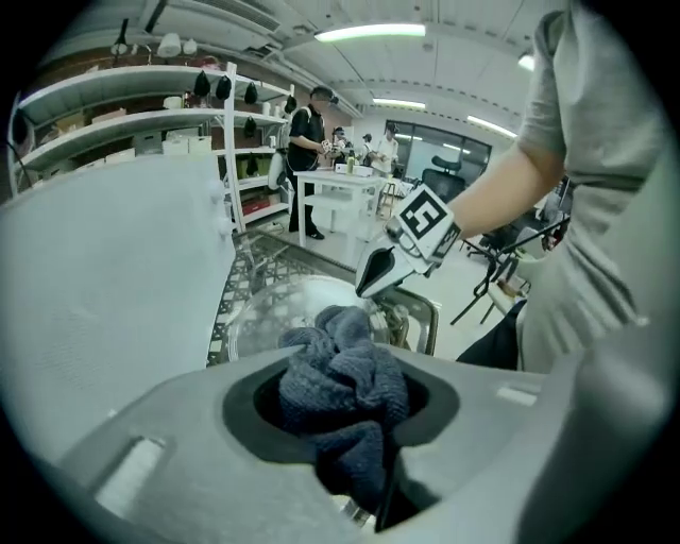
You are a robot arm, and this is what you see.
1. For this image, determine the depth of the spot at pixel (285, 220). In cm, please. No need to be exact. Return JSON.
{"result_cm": 235}
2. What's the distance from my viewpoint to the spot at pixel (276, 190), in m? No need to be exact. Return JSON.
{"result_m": 2.50}
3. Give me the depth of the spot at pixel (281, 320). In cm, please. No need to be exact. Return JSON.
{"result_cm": 27}
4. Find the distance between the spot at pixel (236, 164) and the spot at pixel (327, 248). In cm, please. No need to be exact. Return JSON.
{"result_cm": 162}
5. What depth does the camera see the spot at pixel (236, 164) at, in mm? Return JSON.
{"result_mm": 1618}
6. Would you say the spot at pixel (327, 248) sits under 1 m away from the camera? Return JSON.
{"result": false}
